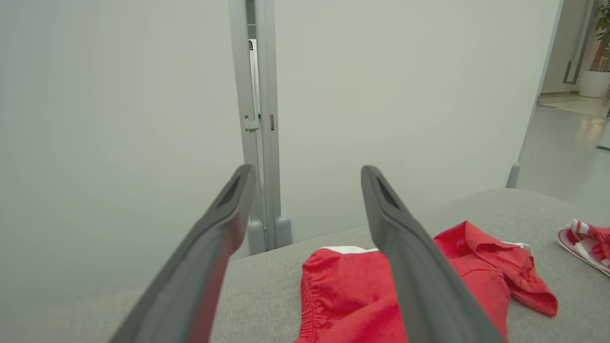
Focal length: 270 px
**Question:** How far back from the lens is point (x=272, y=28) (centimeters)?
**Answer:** approximately 50.9 centimeters

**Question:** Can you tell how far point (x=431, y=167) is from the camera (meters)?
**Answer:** approximately 0.828 meters

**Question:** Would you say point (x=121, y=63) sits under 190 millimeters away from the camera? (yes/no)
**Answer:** no

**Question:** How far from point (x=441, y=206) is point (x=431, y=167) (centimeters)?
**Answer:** approximately 37.4 centimeters

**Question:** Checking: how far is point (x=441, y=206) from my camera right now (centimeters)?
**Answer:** approximately 49.1 centimeters

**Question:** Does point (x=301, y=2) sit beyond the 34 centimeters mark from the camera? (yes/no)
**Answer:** yes

